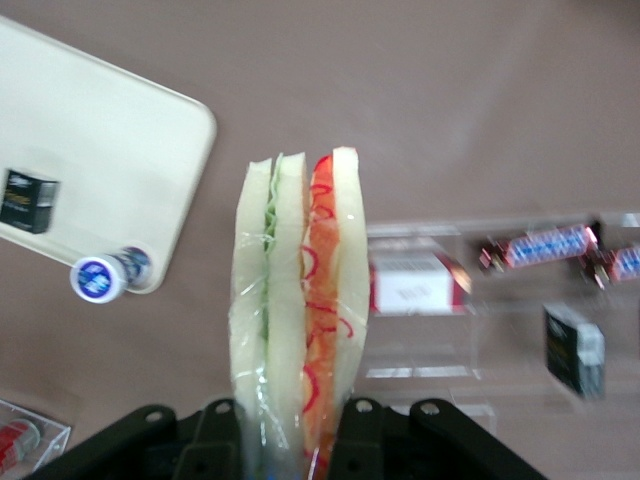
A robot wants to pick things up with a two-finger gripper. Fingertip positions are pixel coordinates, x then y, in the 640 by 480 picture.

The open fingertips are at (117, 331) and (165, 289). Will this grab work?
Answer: No

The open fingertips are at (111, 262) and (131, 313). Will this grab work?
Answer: No

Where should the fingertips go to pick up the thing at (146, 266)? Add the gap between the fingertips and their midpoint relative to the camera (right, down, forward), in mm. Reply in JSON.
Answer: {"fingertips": [[97, 245], [124, 302]], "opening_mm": 76, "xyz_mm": [-259, 41, 464]}

